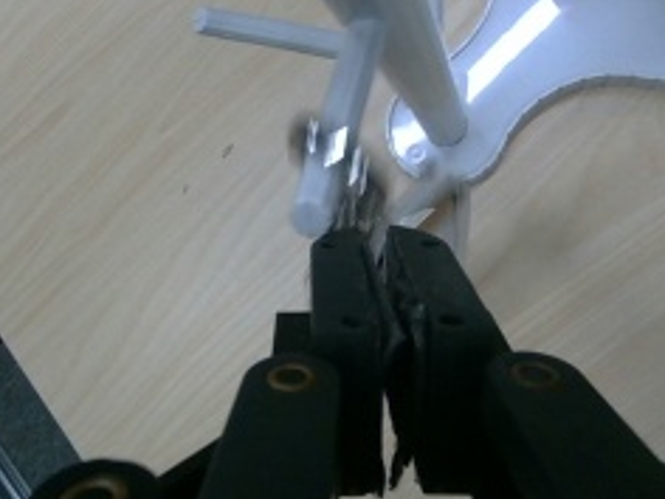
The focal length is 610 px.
please estimate depth for pixel (167, 382)
Round it.
=> 35 cm
How far away does pixel (590, 181) sit from the point where this was shot? Round it.
=> 29 cm
Tell me the distance from the viewpoint to pixel (646, 12). Round it.
=> 27 cm
Report the depth difference of pixel (40, 370) with respect to pixel (528, 215). Round it.
=> 7 cm
What's the straight distance from pixel (32, 401) over to pixel (604, 9)? Round it.
=> 113 cm
How far is pixel (604, 9) from me, looking through this camera? Round it.
=> 28 cm
How far away from the viewer does pixel (32, 401) sit? Round it.
=> 110 cm
